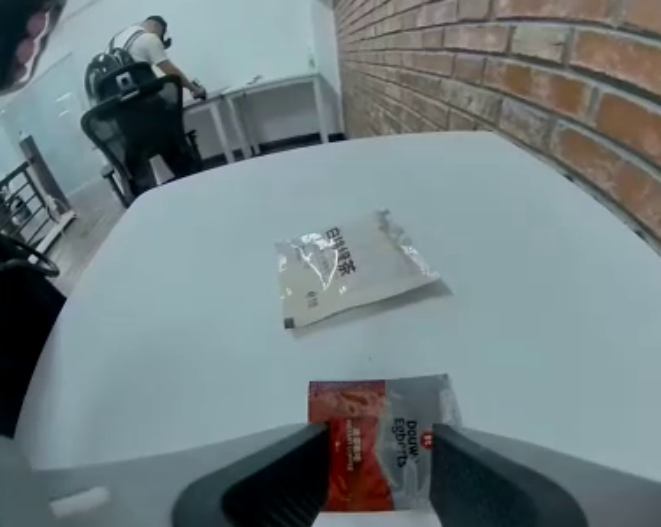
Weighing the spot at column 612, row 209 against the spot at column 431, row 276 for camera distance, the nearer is the spot at column 431, row 276.
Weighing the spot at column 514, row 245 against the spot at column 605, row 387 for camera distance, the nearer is the spot at column 605, row 387.
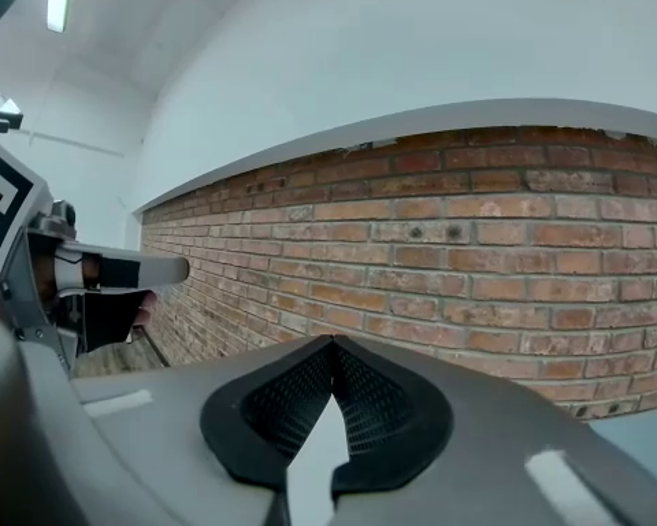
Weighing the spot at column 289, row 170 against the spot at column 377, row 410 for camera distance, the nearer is the spot at column 377, row 410.
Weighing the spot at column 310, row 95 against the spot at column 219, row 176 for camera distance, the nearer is the spot at column 310, row 95.
